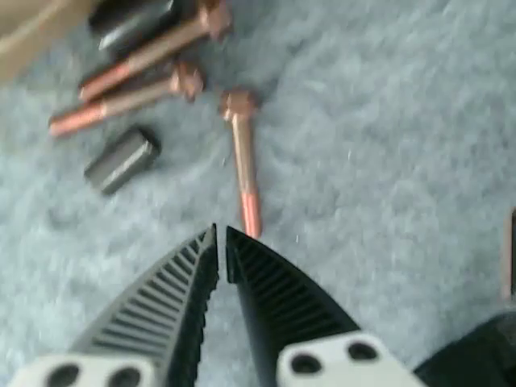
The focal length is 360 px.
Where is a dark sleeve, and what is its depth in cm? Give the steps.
Pixel: (120, 161)
Endpoints: (92, 185), (154, 135)
Size in pixels = √((154 − 92)² + (185 − 135)²) = 80 px
Physical size ≈ 4.0 cm
Distance from the camera = focal length × physical size ÷ size in pixels = 360 × 4.0 ÷ 80 = 18.0 cm
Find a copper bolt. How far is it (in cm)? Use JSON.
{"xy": [241, 153], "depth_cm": 17.1}
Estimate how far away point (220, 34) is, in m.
0.155
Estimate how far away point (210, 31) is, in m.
0.153
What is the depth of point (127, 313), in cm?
9.1
